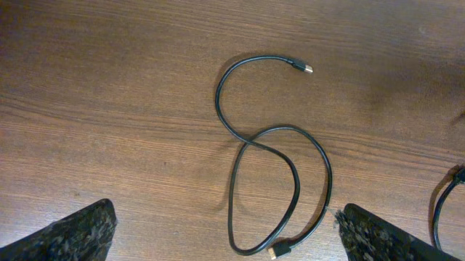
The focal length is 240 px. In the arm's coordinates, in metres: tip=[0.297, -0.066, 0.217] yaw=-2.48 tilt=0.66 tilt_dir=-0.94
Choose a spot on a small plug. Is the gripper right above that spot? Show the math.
Small plug: pixel (280, 249)
Going straight down, the gripper lands at: (227, 190)
Offset right in the picture ≈ 0.069 m
Offset up in the picture ≈ -0.074 m
Picture right, in the arm's axes = (cos(yaw), sin(yaw)) = (cos(-2.48), sin(-2.48)) = (-0.789, -0.614)
Picture up, in the arm's axes = (-sin(yaw), cos(yaw)) = (0.614, -0.789)
Move = offset right * picture right + offset up * picture up = 0.069 * (-0.789, -0.614) + (-0.074) * (0.614, -0.789) = (-0.100, 0.016) m
Goal = tip + move = (0.297, -0.066) + (-0.100, 0.016) = (0.197, -0.050) m
Length of the move = sqrt((-0.100)^2 + 0.016^2) = 0.101 m
Lined up (within 0.02 m)? 0.101 >= 0.02, so no
